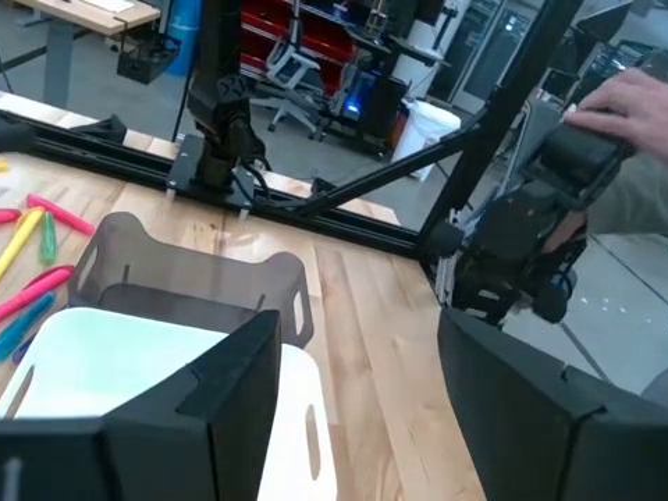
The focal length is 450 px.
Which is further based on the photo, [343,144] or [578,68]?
[578,68]

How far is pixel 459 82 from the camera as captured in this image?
487.4 cm

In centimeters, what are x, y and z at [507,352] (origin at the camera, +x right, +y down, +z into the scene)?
(3.1, 1.8, 8.0)

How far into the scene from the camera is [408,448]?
42.6cm

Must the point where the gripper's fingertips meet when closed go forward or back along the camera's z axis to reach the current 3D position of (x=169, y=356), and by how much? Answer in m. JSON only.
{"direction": "forward", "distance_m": 0.224}

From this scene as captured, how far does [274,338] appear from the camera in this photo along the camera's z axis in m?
0.09

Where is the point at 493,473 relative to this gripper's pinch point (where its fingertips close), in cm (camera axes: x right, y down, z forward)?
(2.1, 2.0, -2.9)

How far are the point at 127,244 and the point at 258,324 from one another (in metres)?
0.39

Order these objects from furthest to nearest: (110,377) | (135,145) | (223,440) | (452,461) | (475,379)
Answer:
(135,145)
(452,461)
(110,377)
(475,379)
(223,440)

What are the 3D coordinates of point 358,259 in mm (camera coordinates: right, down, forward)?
(37, 14, 692)

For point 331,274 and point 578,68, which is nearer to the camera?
point 331,274

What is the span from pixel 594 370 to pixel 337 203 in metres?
2.38

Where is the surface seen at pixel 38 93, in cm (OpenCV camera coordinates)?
(-167.6, -88.6, 249.1)

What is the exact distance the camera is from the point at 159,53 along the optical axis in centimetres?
205.1

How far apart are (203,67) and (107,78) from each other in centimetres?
311.6

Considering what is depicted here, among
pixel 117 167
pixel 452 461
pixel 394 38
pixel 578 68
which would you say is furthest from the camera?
pixel 578 68

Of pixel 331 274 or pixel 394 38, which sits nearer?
pixel 331 274

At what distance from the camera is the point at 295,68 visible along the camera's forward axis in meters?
3.60

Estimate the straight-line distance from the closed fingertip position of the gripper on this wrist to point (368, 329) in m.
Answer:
0.45

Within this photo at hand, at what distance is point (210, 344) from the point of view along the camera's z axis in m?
0.34

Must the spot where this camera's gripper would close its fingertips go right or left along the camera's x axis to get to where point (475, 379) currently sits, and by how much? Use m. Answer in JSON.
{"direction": "right", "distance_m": 0.020}

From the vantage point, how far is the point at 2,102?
26.05 inches

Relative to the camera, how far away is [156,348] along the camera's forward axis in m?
0.33

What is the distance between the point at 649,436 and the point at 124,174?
0.68 metres

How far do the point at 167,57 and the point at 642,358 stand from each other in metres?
3.22

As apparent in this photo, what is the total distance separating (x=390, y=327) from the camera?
576 mm

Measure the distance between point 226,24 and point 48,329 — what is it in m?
0.40
